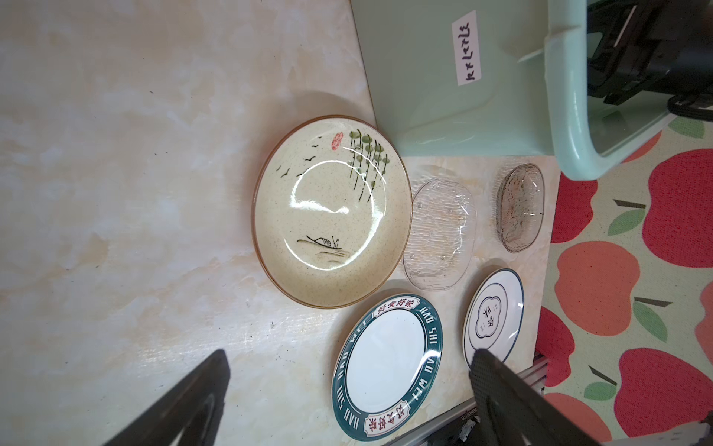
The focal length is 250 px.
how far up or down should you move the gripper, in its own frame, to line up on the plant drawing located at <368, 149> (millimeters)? up: 29 mm
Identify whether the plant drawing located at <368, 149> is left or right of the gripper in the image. right
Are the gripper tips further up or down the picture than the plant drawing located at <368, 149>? down
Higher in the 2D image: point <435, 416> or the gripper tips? the gripper tips
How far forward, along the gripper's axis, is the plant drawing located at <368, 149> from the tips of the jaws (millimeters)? 214 mm
